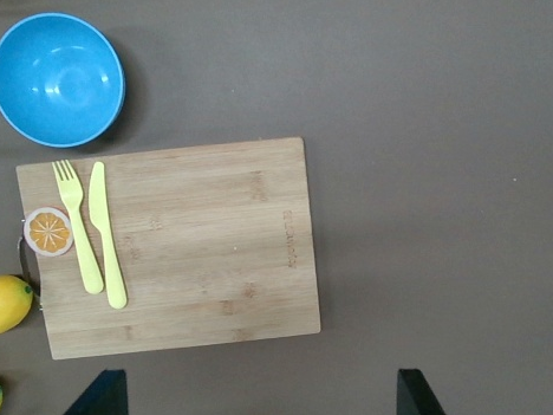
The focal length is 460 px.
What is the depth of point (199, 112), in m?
0.530
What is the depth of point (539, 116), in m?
0.542
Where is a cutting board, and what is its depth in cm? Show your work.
Position in the image: (213, 224)
Endpoints: (38, 262), (311, 234)
Size in pixels = √((311 - 38)² + (262 - 234)²) = 274 px
True size ≈ 32.3 cm
Distance from the camera = focal length · true size / size in pixels = 460 · 32.3 / 274 = 54.2 cm
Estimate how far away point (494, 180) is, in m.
0.551
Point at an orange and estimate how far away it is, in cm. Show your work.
Position in the image: (47, 233)
Endpoints: (48, 207), (48, 255)
Size in pixels = 255 - 207 = 48 px
True size ≈ 5.7 cm
Distance from the camera = focal length · true size / size in pixels = 460 · 5.7 / 48 = 54.6 cm
